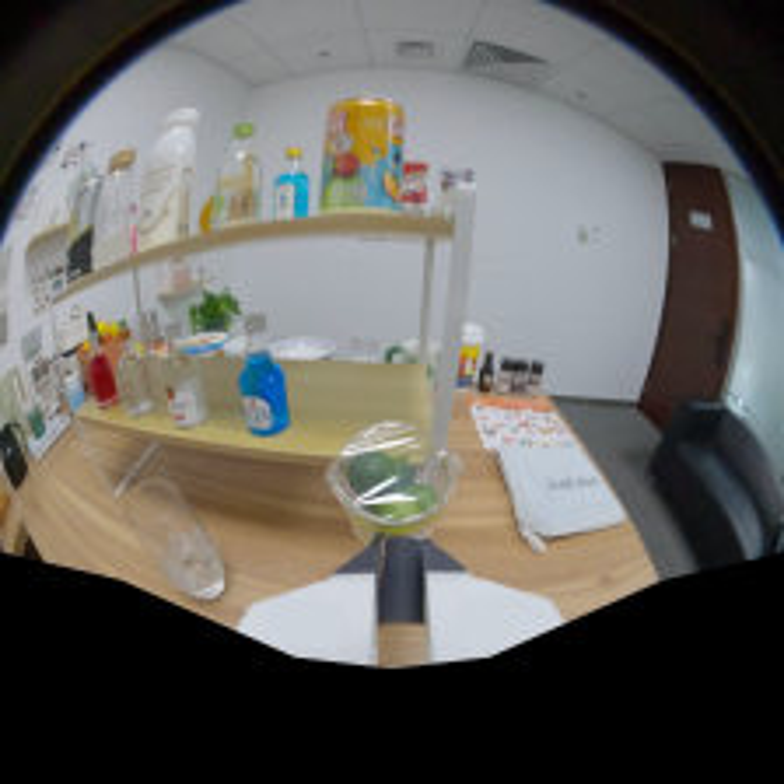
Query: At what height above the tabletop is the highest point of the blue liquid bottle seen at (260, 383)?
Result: The top of the blue liquid bottle seen at (260, 383) is 25 centimetres above the tabletop.
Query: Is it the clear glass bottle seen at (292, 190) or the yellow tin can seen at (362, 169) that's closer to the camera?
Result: Between the clear glass bottle seen at (292, 190) and the yellow tin can seen at (362, 169), the one more in the foreground is the yellow tin can.
